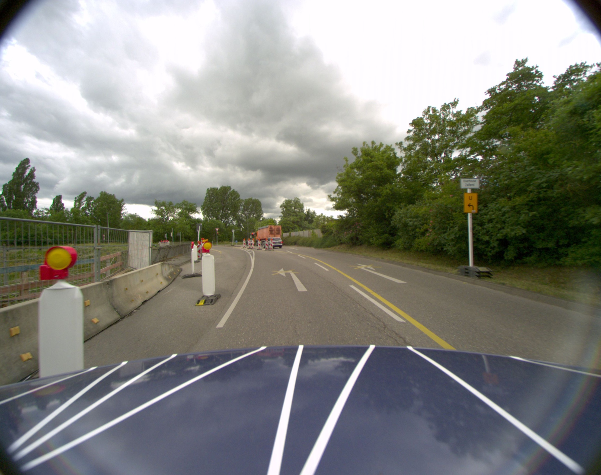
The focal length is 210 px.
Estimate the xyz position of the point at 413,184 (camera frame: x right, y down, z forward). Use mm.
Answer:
(7913, -3858, 14873)

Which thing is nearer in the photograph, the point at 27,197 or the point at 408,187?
the point at 408,187

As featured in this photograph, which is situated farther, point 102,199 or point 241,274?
point 102,199

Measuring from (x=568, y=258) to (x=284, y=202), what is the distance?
6354 centimetres

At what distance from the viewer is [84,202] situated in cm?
6921

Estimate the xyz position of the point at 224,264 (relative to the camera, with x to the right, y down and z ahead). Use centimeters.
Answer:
(-541, 169, 1481)

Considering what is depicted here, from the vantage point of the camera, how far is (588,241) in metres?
5.58

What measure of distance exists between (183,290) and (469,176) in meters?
12.7

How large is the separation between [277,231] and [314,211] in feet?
113

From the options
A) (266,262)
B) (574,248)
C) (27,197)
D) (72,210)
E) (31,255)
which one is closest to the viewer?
(574,248)

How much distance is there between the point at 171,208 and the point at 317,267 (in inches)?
3103

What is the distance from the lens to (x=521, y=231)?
19.8 feet

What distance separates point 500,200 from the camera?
704 cm

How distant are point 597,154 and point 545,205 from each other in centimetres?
200

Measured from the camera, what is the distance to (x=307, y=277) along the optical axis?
8.88m

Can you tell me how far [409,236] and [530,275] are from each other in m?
5.75

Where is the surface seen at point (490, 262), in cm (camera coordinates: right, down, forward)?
(682, 81, 761)

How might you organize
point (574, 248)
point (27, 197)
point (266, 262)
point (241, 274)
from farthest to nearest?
1. point (27, 197)
2. point (266, 262)
3. point (241, 274)
4. point (574, 248)

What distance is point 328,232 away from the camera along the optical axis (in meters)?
25.9

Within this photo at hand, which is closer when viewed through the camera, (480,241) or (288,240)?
(480,241)

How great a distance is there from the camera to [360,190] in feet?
52.1

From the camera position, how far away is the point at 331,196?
23.7 metres

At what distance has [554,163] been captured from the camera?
16.7ft
